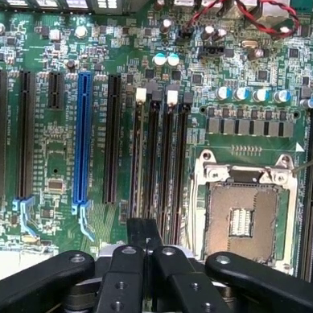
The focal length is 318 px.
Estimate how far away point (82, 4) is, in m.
0.208
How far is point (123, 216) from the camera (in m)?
0.230
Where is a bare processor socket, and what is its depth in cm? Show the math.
Location: (241, 215)
Endpoints: (189, 207), (295, 214)
Apparent span = √((295 - 189)² + (214 - 207)²) = 106 px
Actual span ≈ 7.7 cm
Distance from the camera = focal length · actual span / apparent span = 318 · 7.7 / 106 = 23.1 cm
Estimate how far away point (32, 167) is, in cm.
22.9
